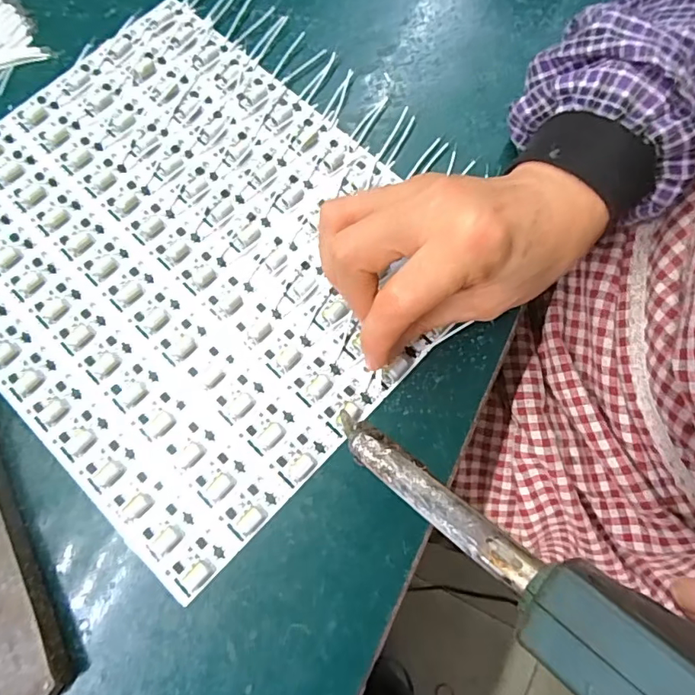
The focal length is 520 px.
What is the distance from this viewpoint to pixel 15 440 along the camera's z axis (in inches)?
10.45

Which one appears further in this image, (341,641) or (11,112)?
(11,112)

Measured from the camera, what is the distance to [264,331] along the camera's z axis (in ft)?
0.920

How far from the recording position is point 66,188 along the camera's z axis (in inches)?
11.97

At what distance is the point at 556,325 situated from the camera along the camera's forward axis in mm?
338

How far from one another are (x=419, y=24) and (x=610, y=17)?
12.9 centimetres

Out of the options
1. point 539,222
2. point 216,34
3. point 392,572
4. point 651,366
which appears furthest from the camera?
point 216,34

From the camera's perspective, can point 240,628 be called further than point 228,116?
No

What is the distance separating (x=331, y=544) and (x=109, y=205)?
0.751ft

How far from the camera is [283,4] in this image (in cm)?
34.5

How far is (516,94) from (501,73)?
1.8cm

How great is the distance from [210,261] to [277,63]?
144mm

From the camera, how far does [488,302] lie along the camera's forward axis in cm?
24.0

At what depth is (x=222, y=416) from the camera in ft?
0.876

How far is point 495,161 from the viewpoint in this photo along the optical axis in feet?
1.016

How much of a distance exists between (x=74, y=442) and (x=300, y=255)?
0.155 metres

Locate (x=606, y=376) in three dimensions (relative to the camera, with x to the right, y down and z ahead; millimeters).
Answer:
(157, 17, 318)

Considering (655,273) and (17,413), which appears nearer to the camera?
(17,413)

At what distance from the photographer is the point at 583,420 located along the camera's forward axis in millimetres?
326

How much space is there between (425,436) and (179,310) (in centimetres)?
14.9

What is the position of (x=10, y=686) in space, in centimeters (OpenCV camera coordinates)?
(-14.5, 14.6, 22.0)

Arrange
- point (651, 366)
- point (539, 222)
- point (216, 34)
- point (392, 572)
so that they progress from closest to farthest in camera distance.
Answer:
point (539, 222) < point (392, 572) < point (651, 366) < point (216, 34)

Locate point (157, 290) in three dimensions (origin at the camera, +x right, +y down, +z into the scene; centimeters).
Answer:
(-10.6, -3.2, 28.6)
